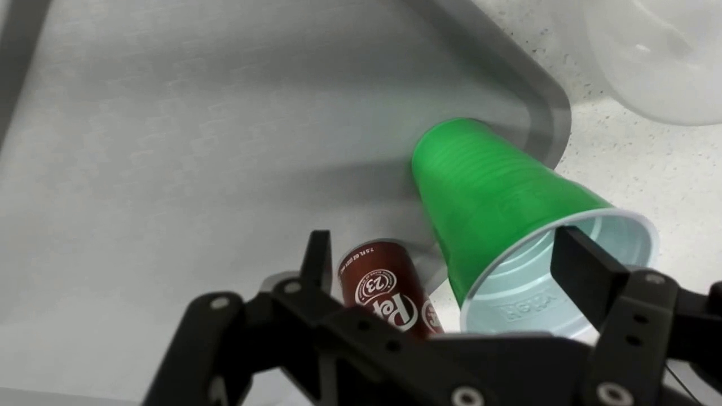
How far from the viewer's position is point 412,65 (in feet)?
0.749

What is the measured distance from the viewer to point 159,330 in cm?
30.6

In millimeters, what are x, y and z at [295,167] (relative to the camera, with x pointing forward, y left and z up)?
(250, 42, 19)

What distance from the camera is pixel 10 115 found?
0.196 m

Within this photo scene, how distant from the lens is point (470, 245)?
0.177 metres

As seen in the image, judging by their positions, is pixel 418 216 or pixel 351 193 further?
pixel 418 216

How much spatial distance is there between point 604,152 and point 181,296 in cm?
32.6

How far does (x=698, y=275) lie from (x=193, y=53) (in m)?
0.537

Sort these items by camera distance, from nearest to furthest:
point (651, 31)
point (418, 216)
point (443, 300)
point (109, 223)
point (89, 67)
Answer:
point (89, 67) → point (651, 31) → point (109, 223) → point (418, 216) → point (443, 300)

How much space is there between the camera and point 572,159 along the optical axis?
30.4cm

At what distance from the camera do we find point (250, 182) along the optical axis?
0.249 metres

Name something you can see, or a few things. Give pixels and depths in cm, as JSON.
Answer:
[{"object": "dark red soda can", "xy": [384, 281], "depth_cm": 26.7}, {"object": "green cup", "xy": [496, 192], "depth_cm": 18.5}]

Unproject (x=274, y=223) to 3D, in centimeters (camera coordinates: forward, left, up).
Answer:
(27.1, 6.0, -1.6)

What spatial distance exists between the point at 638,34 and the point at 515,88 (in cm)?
6.5

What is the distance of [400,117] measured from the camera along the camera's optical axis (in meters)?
0.246

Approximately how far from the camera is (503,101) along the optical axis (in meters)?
0.256

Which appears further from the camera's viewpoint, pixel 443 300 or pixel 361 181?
pixel 443 300

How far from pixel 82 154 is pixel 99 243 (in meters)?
0.063
